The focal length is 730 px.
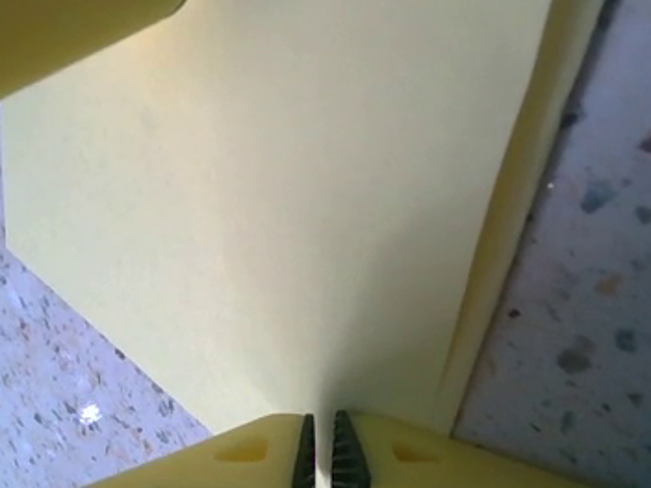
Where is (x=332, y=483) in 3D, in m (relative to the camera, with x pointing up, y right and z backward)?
(-0.028, 0.001, -0.089)

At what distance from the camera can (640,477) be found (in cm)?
7.0

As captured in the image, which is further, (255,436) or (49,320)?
(49,320)

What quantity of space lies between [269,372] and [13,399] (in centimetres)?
9.3

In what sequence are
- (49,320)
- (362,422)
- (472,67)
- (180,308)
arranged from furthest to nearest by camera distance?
(49,320), (180,308), (362,422), (472,67)

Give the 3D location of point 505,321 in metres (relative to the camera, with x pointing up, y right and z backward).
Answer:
(-0.008, 0.018, -0.074)

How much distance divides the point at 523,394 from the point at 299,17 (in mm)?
46

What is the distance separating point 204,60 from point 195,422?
6.0 cm

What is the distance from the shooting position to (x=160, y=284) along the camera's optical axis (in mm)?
112

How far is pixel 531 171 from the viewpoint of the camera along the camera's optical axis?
66 millimetres

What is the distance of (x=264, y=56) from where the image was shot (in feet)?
0.268

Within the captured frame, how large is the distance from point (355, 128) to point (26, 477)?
0.143 m

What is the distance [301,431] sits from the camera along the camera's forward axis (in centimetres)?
8.5

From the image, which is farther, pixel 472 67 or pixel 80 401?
pixel 80 401

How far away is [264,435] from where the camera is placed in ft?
0.273

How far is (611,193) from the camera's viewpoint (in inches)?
2.44

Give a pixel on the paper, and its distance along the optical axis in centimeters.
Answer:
[336, 99], 7.7 centimeters

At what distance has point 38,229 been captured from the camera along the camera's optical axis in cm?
13.2
